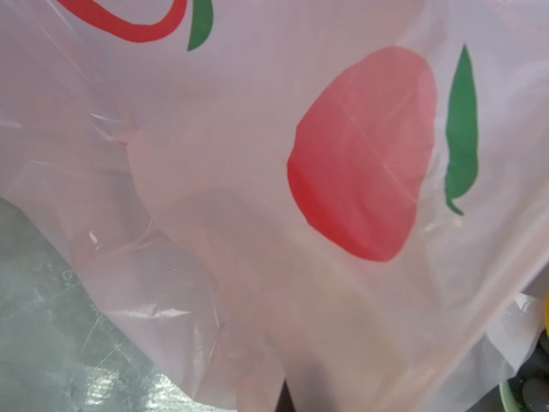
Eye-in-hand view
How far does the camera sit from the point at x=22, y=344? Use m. 0.202 m
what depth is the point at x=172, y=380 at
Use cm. 21.2 cm
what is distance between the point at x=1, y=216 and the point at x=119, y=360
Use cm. 9.6 cm
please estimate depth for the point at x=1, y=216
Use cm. 19.9 cm
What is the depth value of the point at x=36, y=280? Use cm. 20.2 cm
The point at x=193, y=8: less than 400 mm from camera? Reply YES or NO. YES
